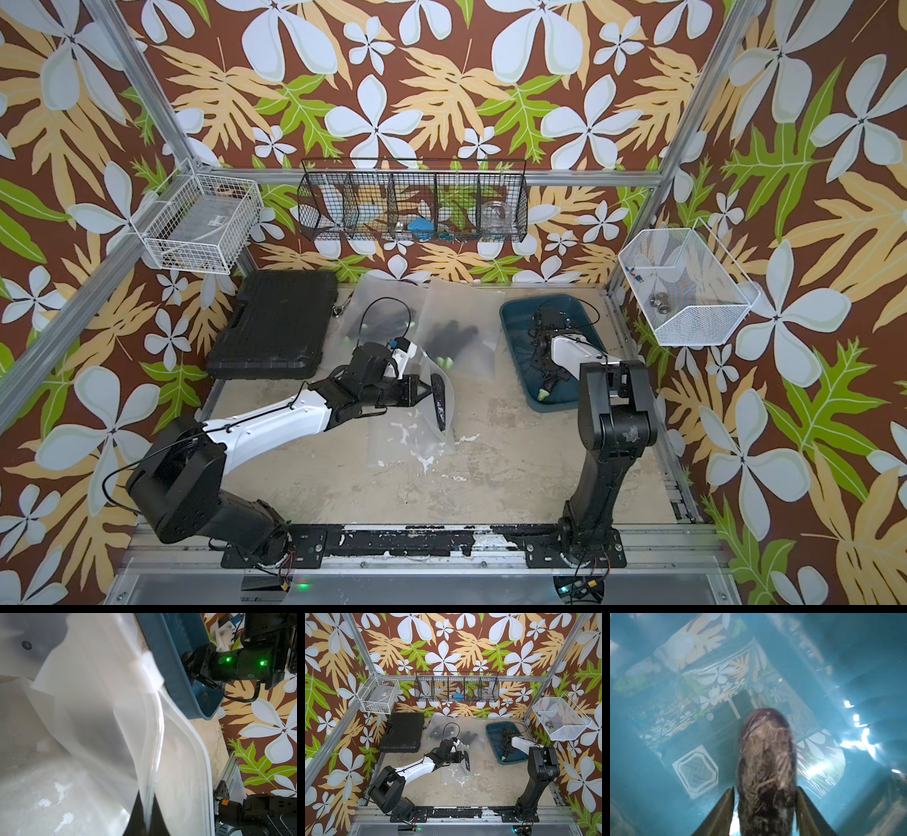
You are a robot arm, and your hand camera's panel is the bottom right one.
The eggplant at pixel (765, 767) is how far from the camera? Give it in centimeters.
Around 7.5 cm.
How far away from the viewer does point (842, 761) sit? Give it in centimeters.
Roughly 12.3 cm.
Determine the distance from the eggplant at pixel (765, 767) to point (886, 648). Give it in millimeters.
It's about 100 mm.
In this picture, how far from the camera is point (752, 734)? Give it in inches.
It's about 3.1 in away.
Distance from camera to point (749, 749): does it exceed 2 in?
Yep.
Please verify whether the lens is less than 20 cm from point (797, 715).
Yep.
